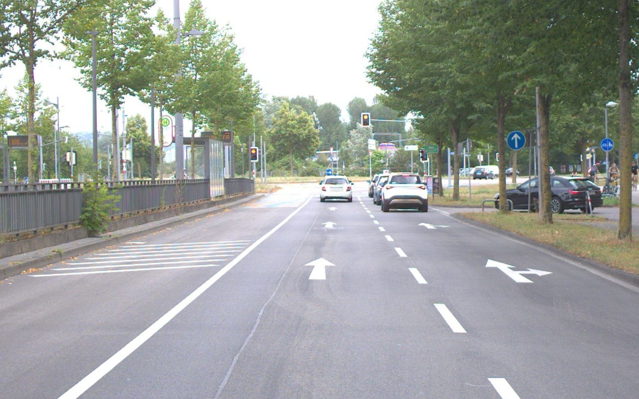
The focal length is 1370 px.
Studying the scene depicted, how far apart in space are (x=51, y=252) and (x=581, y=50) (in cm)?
1294

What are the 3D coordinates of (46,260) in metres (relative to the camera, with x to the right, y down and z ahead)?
(-4.37, 0.97, 21.96)

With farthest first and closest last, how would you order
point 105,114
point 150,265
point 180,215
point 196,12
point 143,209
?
point 196,12 → point 180,215 → point 143,209 → point 105,114 → point 150,265

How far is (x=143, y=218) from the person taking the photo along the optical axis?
3566cm

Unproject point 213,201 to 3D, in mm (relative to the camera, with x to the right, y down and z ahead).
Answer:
(-4199, 96, 54384)

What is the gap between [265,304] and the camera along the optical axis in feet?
52.8

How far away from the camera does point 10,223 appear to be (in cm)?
2253

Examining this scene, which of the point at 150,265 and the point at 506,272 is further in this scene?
the point at 150,265

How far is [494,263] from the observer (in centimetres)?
2356

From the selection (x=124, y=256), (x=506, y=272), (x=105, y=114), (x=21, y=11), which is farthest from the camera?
(x=105, y=114)

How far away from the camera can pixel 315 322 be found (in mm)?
14088

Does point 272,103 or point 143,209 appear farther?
point 272,103

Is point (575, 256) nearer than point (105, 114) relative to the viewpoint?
Yes

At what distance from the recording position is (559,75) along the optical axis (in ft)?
115

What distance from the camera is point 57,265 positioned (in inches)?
888

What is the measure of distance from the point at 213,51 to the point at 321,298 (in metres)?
41.2

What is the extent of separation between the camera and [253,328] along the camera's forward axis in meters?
13.5

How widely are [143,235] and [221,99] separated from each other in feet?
82.7

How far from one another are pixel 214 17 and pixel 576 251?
3440 cm

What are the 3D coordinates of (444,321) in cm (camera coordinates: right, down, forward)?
(131, 128, 1441)

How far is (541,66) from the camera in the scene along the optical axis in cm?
3496

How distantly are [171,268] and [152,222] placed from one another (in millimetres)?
15293

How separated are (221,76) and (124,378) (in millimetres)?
47012
